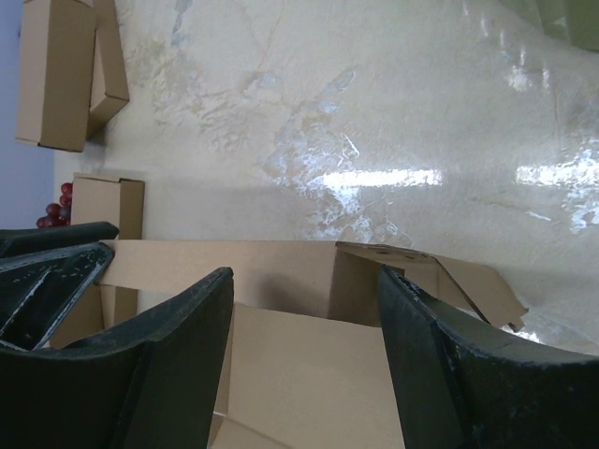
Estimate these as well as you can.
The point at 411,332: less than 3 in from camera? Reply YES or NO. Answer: NO
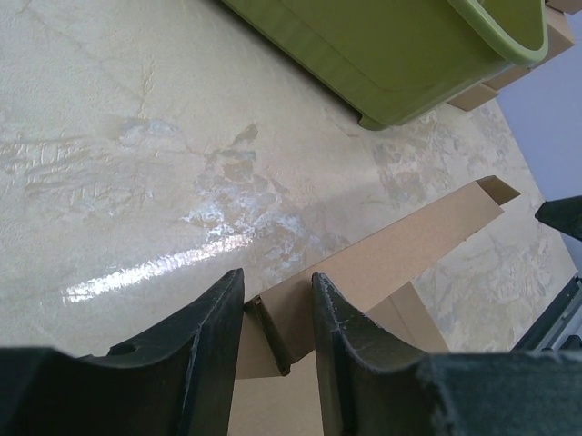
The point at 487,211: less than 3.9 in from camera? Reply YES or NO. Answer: NO
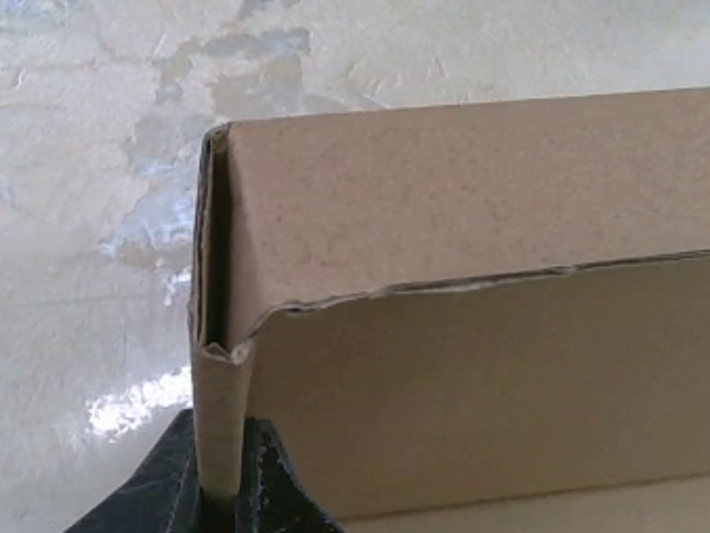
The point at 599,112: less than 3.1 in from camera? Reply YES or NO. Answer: NO
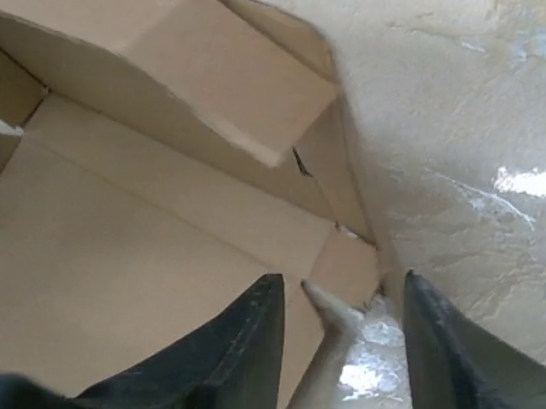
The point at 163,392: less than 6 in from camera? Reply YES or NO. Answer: YES
